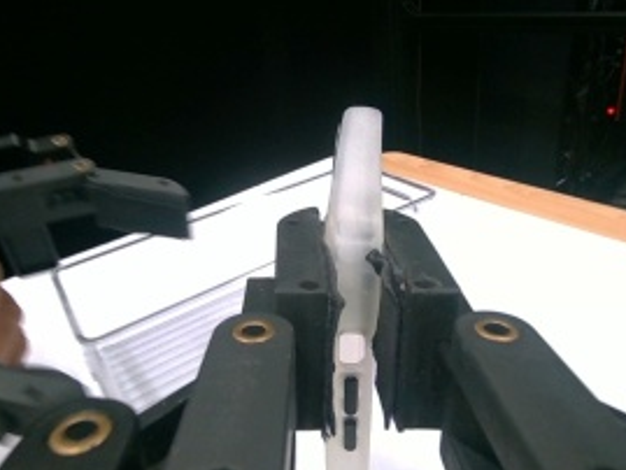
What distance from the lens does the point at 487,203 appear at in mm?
510

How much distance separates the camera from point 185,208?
0.193 meters

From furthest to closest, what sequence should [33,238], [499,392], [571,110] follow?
1. [571,110]
2. [33,238]
3. [499,392]

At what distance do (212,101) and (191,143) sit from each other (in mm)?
110

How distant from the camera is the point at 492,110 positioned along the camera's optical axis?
1545 mm

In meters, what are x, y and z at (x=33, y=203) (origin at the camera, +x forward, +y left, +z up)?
(0.191, 0.107, 0.012)

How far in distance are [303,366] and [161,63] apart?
1.084 metres

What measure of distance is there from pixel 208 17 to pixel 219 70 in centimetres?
11.7

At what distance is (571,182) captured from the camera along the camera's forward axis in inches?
66.96

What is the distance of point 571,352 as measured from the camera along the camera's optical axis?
0.320m

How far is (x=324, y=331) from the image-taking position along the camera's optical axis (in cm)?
8.2

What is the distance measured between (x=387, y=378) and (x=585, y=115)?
6.094ft

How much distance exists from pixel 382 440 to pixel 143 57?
0.958 meters

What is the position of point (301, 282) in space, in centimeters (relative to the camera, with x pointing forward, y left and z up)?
(8.3, 0.2, -0.8)

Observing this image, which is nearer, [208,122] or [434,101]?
[208,122]

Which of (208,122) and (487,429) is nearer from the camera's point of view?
(487,429)

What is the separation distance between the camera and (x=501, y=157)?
1.609 m

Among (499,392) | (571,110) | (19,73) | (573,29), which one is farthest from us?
(571,110)

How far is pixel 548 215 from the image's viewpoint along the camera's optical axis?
20.23 inches

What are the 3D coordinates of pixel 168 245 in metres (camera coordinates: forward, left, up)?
(0.492, 0.141, -0.010)

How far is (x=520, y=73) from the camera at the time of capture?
1.464 m

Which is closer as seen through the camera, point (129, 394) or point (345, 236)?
point (345, 236)

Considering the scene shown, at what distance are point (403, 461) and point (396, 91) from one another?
1354 mm
